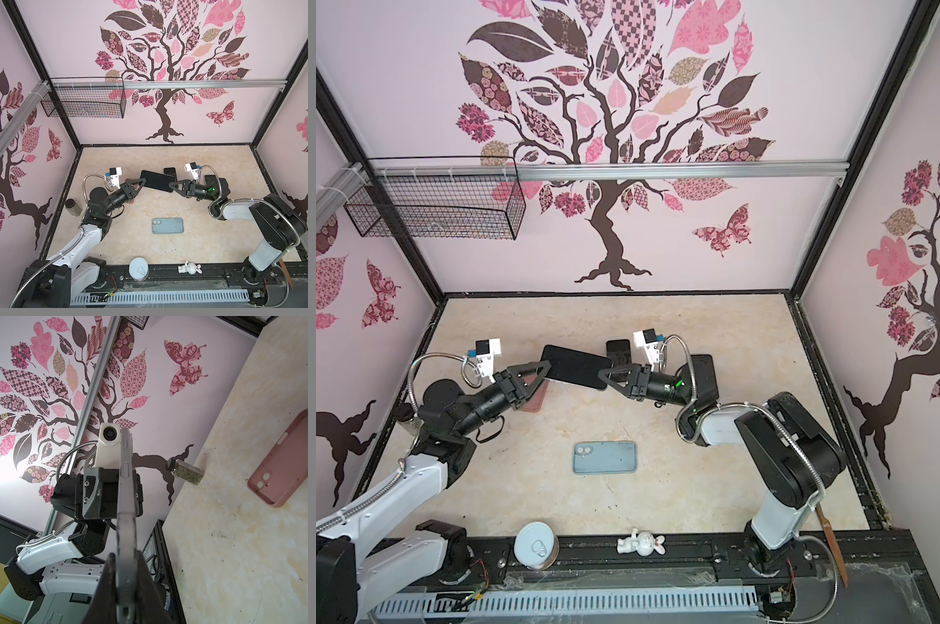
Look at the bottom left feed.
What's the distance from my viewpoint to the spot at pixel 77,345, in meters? Roughly 0.562 meters.
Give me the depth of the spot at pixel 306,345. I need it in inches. Roughly 15.1 inches.
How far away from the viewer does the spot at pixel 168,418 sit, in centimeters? Roughly 67.1 centimeters.
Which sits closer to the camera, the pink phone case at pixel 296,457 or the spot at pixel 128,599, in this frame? The spot at pixel 128,599.
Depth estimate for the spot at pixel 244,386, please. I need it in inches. Roughly 21.2 inches.
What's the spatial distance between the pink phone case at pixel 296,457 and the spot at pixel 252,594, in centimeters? Roughly 20.6 centimeters.
